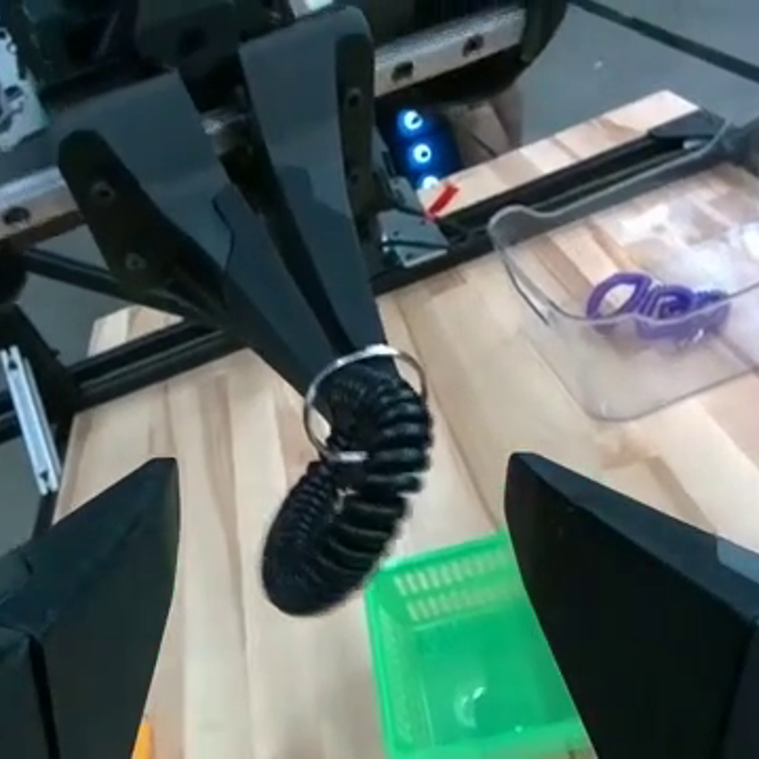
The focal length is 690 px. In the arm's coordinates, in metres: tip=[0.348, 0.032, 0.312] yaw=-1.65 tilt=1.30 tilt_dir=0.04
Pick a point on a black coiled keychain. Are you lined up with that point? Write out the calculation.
Black coiled keychain: pixel (344, 507)
Where the gripper would land, going straight down: (383, 535)
Error right in the picture ≈ -0.005 m
Error up in the picture ≈ 0.006 m
Picture right, in the arm's axes = (cos(yaw), sin(yaw)) = (cos(-1.65), sin(-1.65)) = (-0.079, -0.997)
Picture up, in the arm's axes = (-sin(yaw), cos(yaw)) = (0.997, -0.079)
Move = error right × picture right + error up × picture up = -0.005 × (-0.079, -0.997) + 0.006 × (0.997, -0.079) = (0.006, 0.005) m
Target = tip + move = (0.348, 0.032) + (0.006, 0.005) = (0.354, 0.037) m
Length of the move = √(0.006² + 0.005²) = 0.008 m
Lined up (within 0.02 m)? 0.008 < 0.02, so yes
